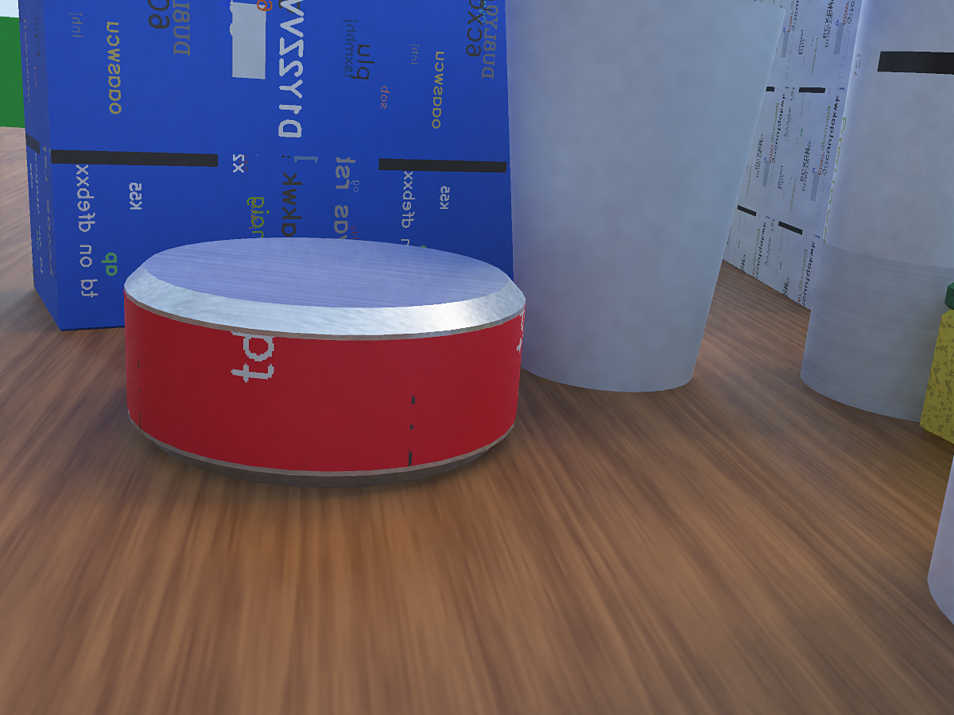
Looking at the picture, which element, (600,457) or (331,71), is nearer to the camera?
(600,457)

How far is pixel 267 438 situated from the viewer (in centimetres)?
17.6

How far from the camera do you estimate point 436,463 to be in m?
0.187

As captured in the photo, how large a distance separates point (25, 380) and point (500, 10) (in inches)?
7.30

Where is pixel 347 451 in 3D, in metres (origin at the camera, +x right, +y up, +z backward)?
(-0.024, -0.017, -0.178)

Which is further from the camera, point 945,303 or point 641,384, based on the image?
point 641,384

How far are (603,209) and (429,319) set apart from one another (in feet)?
0.254

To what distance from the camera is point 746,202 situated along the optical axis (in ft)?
1.474

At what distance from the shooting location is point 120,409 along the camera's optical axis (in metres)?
0.216

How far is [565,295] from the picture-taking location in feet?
0.822

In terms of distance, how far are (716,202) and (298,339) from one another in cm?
12.3

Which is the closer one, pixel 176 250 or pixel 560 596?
pixel 560 596

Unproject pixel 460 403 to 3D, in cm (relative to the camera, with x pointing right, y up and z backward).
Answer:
(-0.3, -0.9, -18.7)

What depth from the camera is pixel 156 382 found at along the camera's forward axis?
0.604 ft

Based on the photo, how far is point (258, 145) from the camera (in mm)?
287

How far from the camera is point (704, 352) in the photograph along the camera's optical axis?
11.89 inches

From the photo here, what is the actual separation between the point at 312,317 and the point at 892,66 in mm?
161
